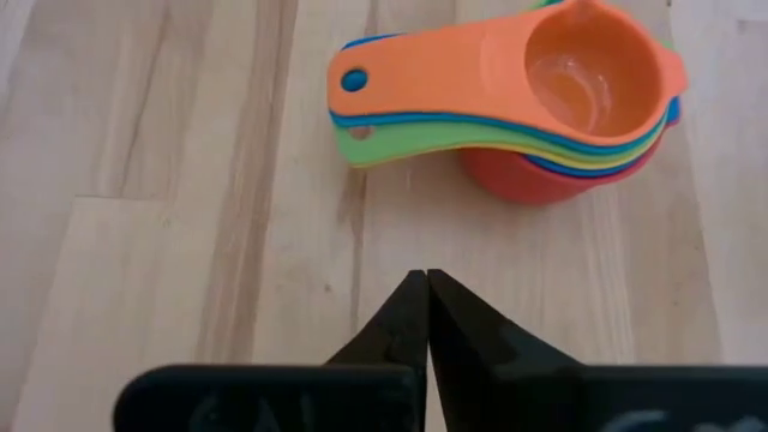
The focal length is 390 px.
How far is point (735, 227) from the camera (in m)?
0.215
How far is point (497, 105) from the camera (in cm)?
14.3
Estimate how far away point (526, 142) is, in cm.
14.8
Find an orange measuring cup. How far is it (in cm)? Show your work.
Pixel: (561, 70)
Edge pixels: (348, 49), (685, 81)
Size in the image = √((685 - 348)² + (81 - 49)²) = 339 px
True size ≈ 13.4 cm
Distance = focal length · true size / size in the image = 390 · 13.4 / 339 = 15.4 cm
